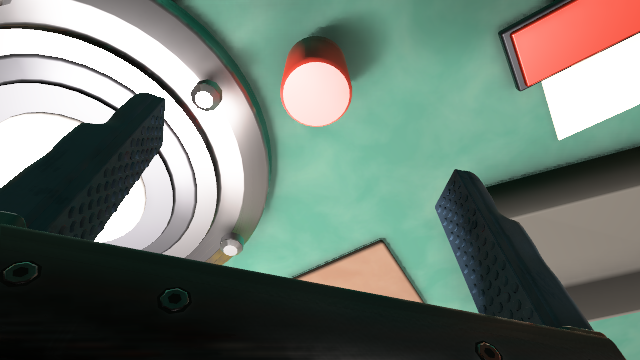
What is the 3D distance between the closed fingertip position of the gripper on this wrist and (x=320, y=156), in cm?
18.8

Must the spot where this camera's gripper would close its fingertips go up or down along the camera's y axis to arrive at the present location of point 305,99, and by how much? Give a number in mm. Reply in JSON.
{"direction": "up", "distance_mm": 42}

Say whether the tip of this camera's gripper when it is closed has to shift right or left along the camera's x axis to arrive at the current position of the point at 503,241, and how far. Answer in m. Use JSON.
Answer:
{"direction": "right", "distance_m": 0.059}

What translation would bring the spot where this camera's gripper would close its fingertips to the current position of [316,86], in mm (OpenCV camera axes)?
(1, -49, 93)

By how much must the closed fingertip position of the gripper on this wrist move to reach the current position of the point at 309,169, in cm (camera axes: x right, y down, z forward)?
(-0.6, 0.0, 19.5)

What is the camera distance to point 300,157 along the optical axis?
1.118ft

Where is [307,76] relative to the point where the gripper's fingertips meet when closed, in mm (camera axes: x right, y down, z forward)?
(-4, -55, 89)

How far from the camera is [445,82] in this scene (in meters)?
0.31

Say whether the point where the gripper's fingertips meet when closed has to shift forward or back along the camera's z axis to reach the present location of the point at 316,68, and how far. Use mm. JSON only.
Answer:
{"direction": "forward", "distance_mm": 87}

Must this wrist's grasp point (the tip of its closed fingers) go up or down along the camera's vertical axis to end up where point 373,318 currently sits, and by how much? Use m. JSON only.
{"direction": "down", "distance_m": 0.031}

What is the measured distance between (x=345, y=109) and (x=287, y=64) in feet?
0.16

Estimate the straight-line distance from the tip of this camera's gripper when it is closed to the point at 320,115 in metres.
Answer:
0.11

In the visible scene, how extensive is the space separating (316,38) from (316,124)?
6.7cm

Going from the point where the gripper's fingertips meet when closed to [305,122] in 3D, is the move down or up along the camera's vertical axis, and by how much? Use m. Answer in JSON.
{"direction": "up", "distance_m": 0.029}

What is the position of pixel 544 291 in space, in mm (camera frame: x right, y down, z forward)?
(58, 29, 103)

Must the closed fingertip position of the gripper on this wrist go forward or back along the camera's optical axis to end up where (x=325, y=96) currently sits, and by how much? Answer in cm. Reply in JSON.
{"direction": "forward", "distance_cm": 9.6}

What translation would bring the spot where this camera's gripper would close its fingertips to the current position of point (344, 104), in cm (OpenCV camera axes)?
(1.9, -3.9, 9.9)

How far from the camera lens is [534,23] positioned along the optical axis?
0.27 metres

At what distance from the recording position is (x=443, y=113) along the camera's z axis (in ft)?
1.05

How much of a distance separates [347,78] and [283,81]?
4.0cm
